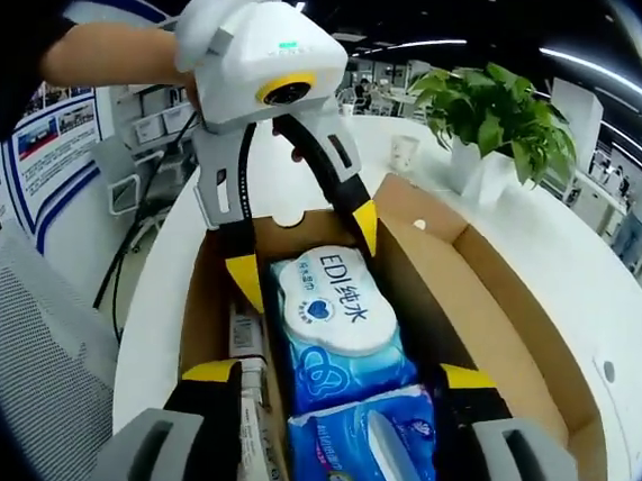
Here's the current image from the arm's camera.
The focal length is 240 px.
Input: Can you tell how far the wipes pack at (332,309) is from the camera?
[A] 0.075 metres
[B] 0.053 metres
[C] 0.108 metres
[D] 0.154 metres
Output: [D]
Input: Can you tell how far the blue tissue pack at (360,450) is from the camera?
[A] 0.044 metres
[B] 0.161 metres
[C] 0.085 metres
Output: [C]
Input: Can you tell how far the point at (418,171) is from the camera?
[A] 0.552 metres
[B] 2.558 metres
[C] 1.534 metres
[D] 0.920 metres
Output: [A]
Input: Can you tell how far the shoe box at (495,303) is from the camera?
[A] 0.201 metres
[B] 0.137 metres
Output: [A]
Input: Can you tell how far the point at (529,175) is from the camera?
[A] 0.124 metres
[B] 0.199 metres
[C] 0.509 metres
[D] 0.318 metres
Output: [D]
Input: Can you tell how far the point at (261,73) is from the camera?
[A] 0.076 metres
[B] 0.035 metres
Output: [A]
Input: Can you estimate how far the wipes pack at (332,309) is from the shoe box at (495,303)?
[A] 0.189 metres
[B] 0.107 metres
Output: [A]
Input: How far away does the point at (231,67) sit from the point where this was shot?
[A] 0.332 metres
[B] 0.070 metres
[C] 0.152 metres
[D] 0.723 metres
Output: [B]
